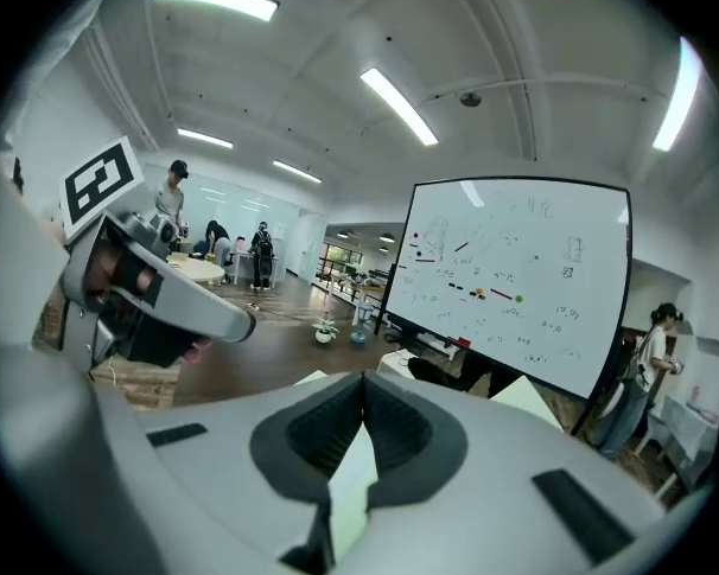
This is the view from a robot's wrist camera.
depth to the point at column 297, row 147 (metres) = 3.78
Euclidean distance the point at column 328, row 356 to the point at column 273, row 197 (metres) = 5.43
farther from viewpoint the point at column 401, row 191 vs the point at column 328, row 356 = point at column 401, row 191
